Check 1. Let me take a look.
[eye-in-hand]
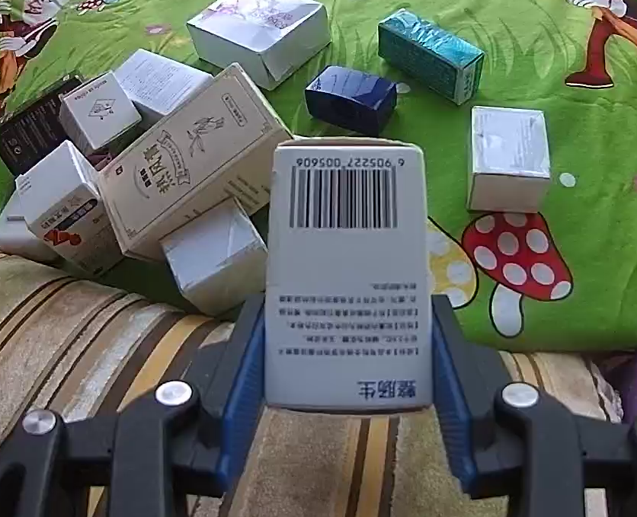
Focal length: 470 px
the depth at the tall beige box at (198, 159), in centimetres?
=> 20.9 cm.
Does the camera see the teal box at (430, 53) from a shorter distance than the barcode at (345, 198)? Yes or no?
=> No.
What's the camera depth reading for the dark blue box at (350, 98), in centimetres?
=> 25.8 cm.
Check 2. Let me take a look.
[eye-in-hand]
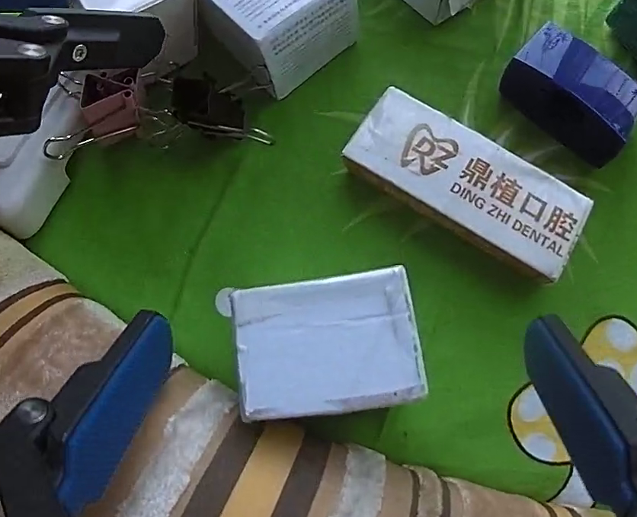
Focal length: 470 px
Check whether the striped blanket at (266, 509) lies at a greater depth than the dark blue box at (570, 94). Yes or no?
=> No.
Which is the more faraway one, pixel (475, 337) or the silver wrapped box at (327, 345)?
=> Pixel (475, 337).
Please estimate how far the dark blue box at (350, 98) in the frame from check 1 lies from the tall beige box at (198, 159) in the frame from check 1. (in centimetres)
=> 10.0 cm.
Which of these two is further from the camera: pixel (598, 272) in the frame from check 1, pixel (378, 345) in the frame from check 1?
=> Pixel (598, 272) in the frame from check 1.
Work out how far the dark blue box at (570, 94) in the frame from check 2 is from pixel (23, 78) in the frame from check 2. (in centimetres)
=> 15.5 cm.
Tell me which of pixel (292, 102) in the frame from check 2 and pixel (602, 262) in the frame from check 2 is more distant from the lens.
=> Pixel (292, 102) in the frame from check 2.
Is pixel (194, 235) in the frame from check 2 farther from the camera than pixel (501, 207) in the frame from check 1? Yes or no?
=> No.
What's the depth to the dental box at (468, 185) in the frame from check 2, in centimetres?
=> 13.7 cm.
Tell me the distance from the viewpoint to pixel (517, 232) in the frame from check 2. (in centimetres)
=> 13.3 cm.
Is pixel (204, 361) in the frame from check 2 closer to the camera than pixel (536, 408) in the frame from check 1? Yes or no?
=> No.
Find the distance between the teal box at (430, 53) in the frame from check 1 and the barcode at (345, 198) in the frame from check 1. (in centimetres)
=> 18.7 cm.
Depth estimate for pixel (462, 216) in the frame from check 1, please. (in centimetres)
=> 24.0 cm.
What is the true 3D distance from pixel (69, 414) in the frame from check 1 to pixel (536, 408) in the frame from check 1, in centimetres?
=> 16.2 cm.
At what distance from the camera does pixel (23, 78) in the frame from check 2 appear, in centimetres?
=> 8.0 cm.
